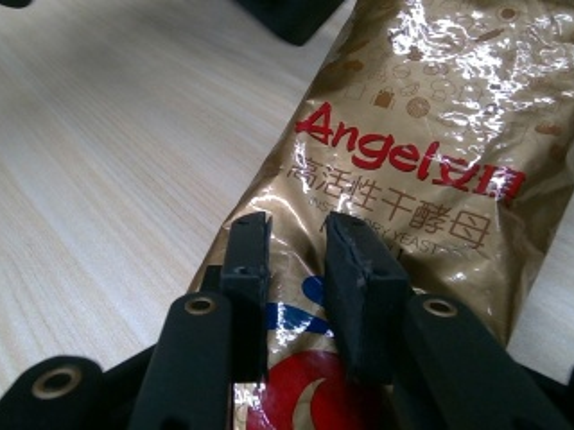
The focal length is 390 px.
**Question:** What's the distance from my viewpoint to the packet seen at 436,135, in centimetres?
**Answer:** 11.3 centimetres.

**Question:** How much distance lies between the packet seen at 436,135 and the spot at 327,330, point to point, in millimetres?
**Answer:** 65 millimetres.

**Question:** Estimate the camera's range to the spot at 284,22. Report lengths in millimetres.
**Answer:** 115 millimetres.

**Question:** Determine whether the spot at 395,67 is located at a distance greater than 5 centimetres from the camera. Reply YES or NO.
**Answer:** YES.

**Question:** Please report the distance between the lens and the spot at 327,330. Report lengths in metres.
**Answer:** 0.083 metres.

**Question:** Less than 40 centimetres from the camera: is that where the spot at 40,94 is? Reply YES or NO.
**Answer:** YES.

